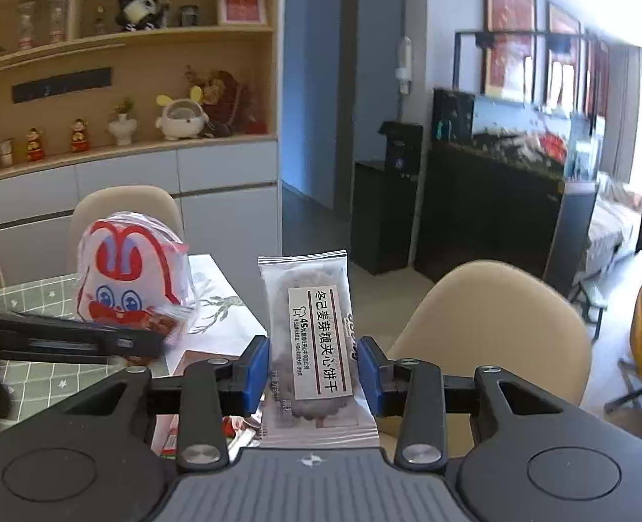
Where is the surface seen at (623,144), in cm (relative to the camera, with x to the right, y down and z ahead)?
(358.0, -135.3, 315.0)

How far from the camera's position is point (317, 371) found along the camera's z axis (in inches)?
4.98

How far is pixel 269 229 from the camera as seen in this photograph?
1684mm

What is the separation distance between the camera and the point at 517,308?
566 millimetres

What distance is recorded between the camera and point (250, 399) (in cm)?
9.3

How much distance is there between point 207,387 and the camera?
8.2cm

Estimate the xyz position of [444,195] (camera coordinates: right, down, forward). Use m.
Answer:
(0.784, -0.413, 2.251)

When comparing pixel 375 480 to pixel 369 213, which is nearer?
pixel 375 480

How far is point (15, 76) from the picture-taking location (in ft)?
3.59

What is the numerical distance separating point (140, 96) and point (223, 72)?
1.322 ft

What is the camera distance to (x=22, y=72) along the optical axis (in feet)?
3.63

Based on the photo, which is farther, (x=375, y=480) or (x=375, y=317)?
(x=375, y=317)

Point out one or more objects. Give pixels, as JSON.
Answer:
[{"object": "crinkly clear biscuit packet", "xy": [314, 349]}]

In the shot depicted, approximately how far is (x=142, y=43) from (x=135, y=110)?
0.31 m

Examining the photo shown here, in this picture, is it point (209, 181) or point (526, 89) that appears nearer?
point (209, 181)

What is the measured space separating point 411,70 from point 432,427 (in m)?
2.56

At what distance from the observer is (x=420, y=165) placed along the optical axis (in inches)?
91.84

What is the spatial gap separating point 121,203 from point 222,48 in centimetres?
94.8
